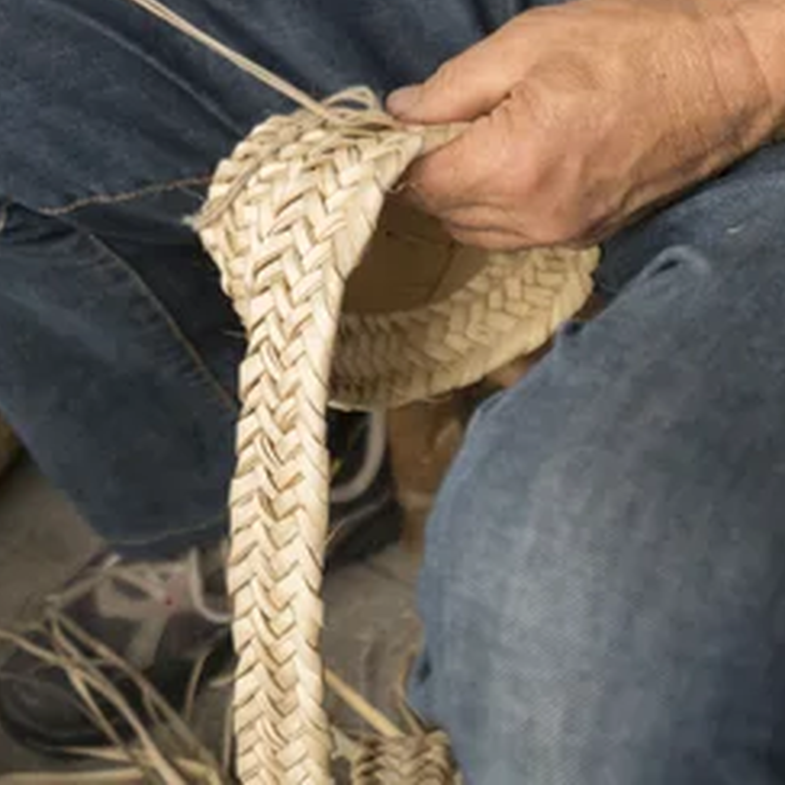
<question>Could you estimate how far the sneaker located at column 175, row 609 is from the camera?</question>
<answer>5 ft</answer>
